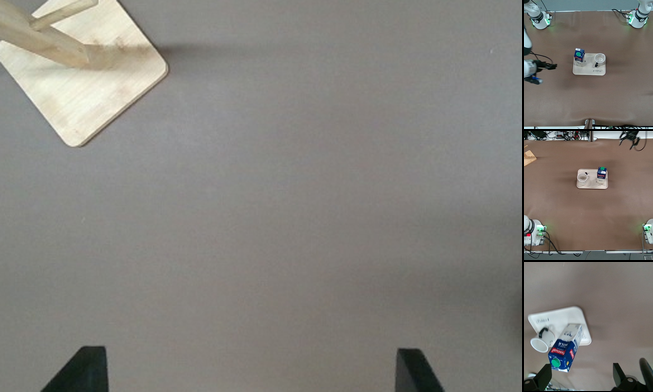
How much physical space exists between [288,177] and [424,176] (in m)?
0.166

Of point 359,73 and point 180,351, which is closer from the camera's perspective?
point 359,73

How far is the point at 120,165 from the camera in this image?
621 mm

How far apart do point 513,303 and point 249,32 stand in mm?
469

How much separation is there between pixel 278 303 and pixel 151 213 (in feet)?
0.646

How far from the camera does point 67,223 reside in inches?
24.86

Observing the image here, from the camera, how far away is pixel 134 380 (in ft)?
2.094

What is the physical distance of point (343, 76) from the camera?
59.2cm

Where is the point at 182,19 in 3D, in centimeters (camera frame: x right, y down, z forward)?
(-9.6, -21.7, 60.3)

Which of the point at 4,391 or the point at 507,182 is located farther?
the point at 4,391

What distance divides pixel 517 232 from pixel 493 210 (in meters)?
0.040

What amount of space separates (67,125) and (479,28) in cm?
51.9

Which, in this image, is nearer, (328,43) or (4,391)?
(328,43)

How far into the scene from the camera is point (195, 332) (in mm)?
628

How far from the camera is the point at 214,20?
600mm

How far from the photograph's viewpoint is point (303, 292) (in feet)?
2.013

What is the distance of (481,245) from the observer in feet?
1.944

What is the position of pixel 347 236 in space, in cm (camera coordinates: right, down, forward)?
(10.7, 5.1, 60.5)

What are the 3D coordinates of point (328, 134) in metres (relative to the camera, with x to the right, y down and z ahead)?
(0.083, -0.075, 0.599)

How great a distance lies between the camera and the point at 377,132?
1.947ft

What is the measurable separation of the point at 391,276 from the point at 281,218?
6.09 inches
